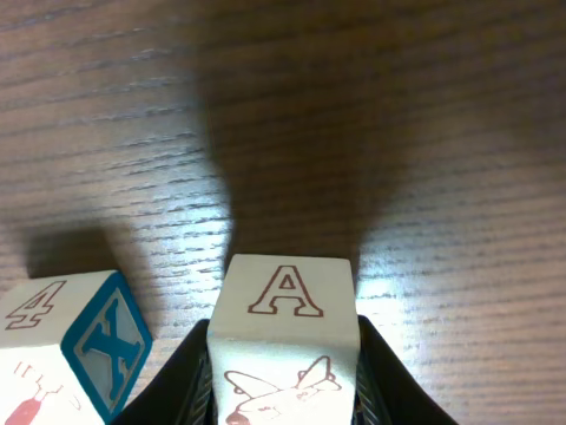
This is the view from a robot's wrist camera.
How far does the spot at column 90, row 233 lie from the point of view of this shot? Measure in millimetres. Tell me briefly.
Answer:
About 101 mm from the camera.
I'm wondering how far the spot at column 46, row 353 is from the block @ column 283, row 296. Measure in millimetres. Tell me briefly.
Answer:
About 53 mm apart.
distance camera the spot at column 160, row 93
Measure in millimetres. Tell me briefly.
Answer:
That's 83 mm.
How far back from the lens is the block @ column 283, row 296? Measure in millimetres. Tell me briefly.
Answer:
Around 85 mm.
